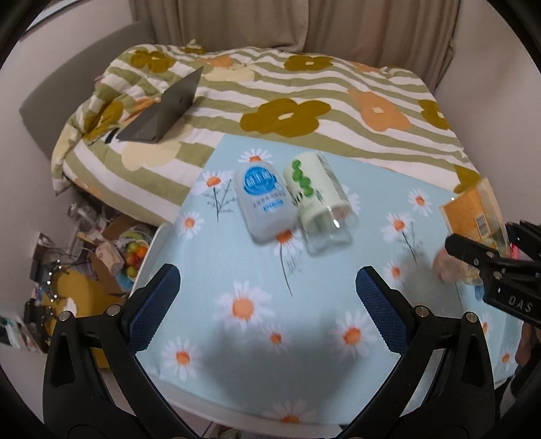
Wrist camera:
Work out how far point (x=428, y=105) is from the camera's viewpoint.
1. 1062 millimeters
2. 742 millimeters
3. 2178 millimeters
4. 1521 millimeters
2
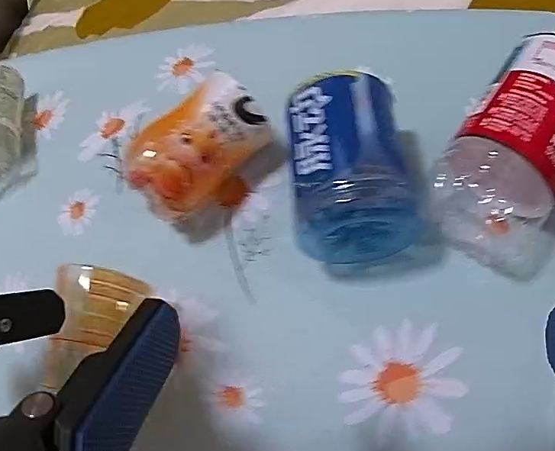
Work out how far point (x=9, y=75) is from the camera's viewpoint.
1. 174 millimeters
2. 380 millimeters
2
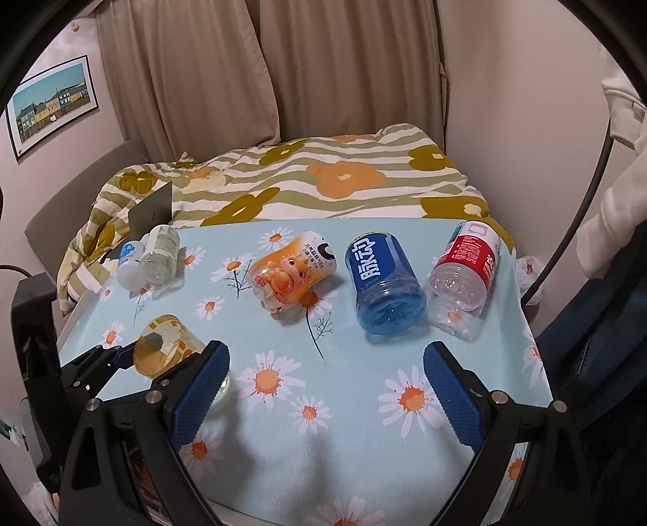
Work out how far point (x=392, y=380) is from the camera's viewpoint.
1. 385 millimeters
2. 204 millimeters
2
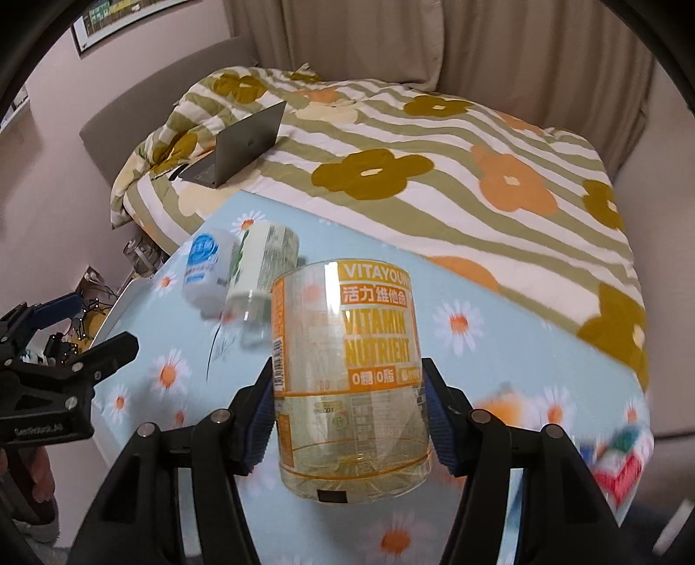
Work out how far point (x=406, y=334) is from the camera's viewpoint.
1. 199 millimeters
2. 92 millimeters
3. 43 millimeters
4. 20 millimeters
2
